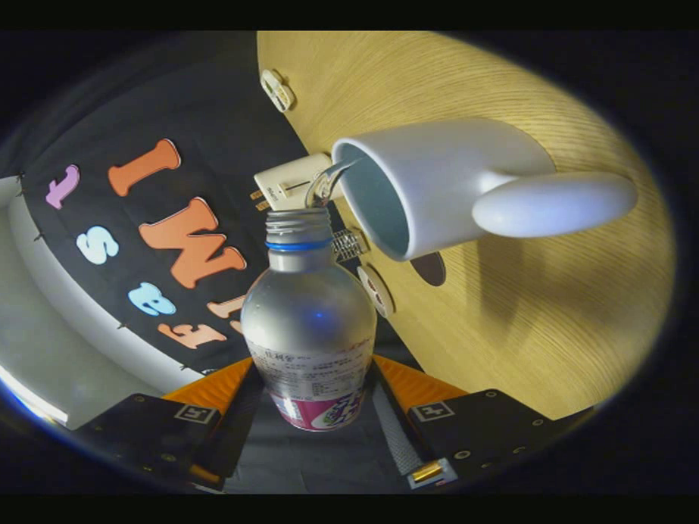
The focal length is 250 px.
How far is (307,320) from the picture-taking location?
0.301 feet

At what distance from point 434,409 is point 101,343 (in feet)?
6.927

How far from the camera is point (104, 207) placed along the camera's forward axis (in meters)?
0.529

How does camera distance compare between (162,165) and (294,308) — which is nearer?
(294,308)

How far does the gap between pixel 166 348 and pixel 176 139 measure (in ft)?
4.366

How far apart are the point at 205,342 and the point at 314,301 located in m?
1.441

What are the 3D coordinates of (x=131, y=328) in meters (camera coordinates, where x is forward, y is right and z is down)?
(0.918, -1.175, 0.413)

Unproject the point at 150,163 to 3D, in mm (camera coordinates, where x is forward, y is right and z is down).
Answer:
(537, -607, -378)

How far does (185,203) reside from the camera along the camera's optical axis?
0.678m

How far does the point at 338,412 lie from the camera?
118mm

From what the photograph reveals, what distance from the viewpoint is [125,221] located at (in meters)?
0.603

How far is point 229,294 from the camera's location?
3.327ft

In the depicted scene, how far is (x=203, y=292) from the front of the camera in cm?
95.1

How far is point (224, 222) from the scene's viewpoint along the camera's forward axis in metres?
0.785

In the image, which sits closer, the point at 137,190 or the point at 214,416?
the point at 214,416

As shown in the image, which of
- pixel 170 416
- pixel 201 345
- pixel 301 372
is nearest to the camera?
pixel 170 416

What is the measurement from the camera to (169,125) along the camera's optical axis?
1.615 ft

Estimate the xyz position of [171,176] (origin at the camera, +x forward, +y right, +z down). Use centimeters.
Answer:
(60.0, -55.2, -32.9)

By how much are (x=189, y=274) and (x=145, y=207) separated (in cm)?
37.6

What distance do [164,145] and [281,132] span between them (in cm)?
37.8

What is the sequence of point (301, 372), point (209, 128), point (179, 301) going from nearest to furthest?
1. point (301, 372)
2. point (209, 128)
3. point (179, 301)

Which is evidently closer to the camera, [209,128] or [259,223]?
[209,128]

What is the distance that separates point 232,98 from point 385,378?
0.841 metres
